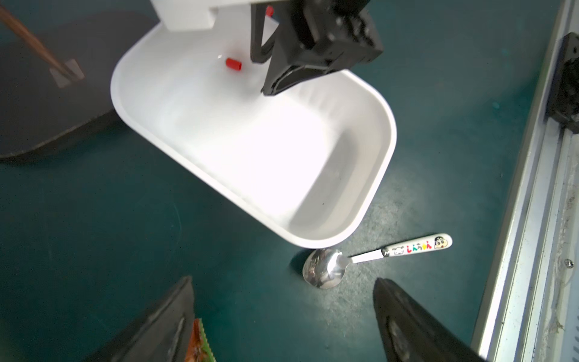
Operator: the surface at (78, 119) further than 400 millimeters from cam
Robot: no
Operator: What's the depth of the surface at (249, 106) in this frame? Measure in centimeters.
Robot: 24.8
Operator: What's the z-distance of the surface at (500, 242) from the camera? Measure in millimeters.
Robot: 254
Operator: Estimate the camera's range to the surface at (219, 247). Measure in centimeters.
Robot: 20.6
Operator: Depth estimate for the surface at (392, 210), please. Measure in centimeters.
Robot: 24.3
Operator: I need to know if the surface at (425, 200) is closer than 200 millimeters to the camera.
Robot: no
